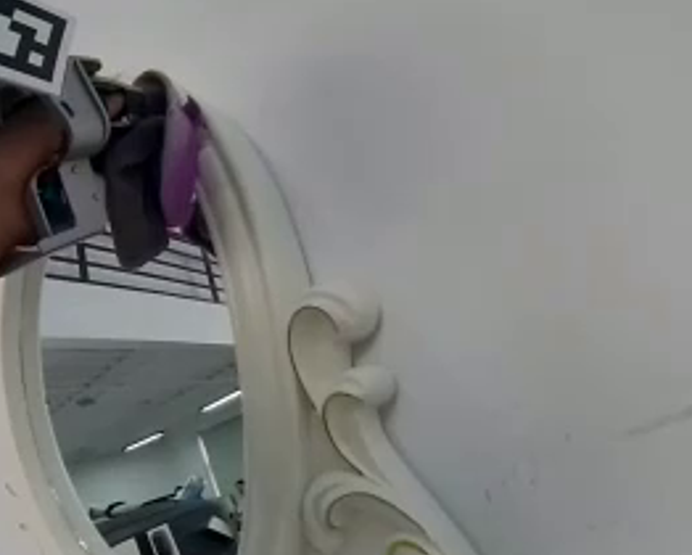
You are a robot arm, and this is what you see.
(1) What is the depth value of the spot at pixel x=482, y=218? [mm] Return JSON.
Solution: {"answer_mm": 273}
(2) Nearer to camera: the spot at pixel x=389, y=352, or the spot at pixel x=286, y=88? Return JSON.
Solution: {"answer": "spot at pixel x=389, y=352"}
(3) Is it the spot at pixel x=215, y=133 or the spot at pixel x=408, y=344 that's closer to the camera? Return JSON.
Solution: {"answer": "spot at pixel x=408, y=344"}
